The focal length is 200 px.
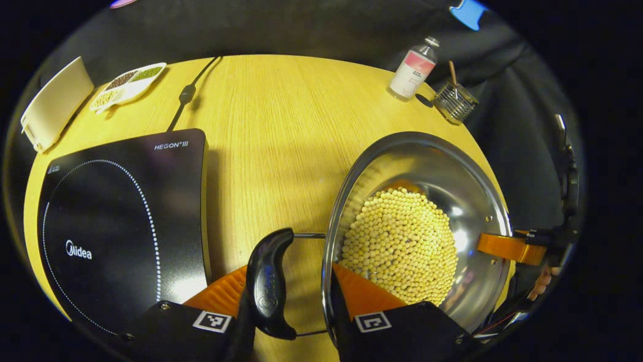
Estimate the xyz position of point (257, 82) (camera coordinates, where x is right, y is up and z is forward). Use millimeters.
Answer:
(-96, 181, 265)

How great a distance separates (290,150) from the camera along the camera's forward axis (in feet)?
0.70

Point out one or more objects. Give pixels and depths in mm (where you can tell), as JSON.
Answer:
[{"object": "bottle", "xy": [412, 74], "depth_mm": 301}, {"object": "divided dish", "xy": [129, 80]}, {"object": "steel pot", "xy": [472, 187]}, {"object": "white box", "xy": [55, 101]}, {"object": "black induction cooktop", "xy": [116, 224]}, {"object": "wire basket", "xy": [456, 101]}]

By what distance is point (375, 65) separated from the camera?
0.43 meters

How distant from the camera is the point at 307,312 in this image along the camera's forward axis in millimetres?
138

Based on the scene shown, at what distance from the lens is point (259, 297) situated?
0.273 feet

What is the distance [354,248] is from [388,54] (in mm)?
526

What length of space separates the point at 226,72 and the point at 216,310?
1.210 ft

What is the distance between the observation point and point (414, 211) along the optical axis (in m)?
0.21

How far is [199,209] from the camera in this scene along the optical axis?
4.69 inches

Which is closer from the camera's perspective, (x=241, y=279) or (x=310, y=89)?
(x=241, y=279)

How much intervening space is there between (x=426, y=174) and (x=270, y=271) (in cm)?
19.3

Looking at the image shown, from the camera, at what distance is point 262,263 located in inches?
3.78

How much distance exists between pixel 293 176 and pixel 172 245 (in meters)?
0.14

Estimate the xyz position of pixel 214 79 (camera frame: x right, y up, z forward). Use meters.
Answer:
(-0.168, 0.193, 0.246)

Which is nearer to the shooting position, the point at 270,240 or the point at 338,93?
the point at 270,240

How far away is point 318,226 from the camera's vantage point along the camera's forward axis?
180mm

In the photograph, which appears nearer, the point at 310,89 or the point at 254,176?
the point at 254,176
